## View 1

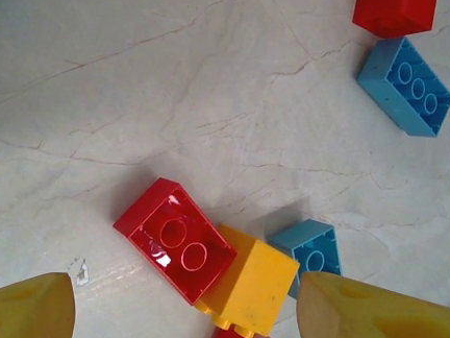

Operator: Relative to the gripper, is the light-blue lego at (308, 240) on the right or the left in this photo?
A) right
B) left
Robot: A
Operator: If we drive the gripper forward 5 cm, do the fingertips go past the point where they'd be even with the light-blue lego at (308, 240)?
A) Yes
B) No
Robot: B
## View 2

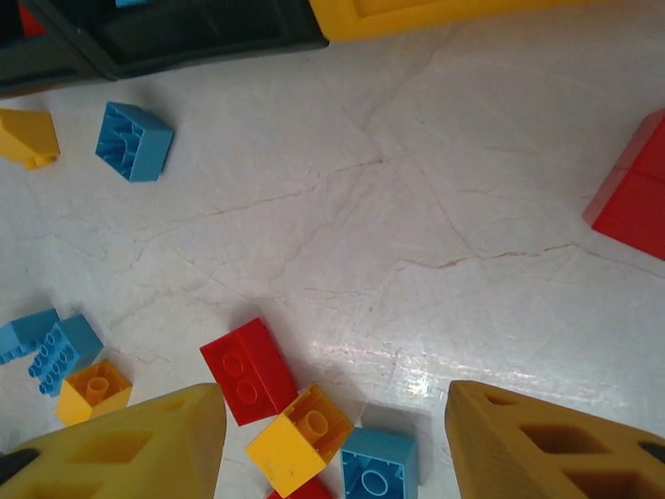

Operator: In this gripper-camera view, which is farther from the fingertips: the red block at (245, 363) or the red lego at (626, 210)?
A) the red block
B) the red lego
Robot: A
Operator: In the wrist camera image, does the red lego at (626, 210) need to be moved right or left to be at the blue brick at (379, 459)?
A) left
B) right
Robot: A
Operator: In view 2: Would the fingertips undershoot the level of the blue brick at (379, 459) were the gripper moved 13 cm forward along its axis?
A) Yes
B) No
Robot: B
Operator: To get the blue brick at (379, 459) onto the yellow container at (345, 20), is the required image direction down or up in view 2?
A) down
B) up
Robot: B
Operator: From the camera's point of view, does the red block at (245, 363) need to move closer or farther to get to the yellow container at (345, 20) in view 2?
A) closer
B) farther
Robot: A
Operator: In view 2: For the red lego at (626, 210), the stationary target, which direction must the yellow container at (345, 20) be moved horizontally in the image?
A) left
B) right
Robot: B
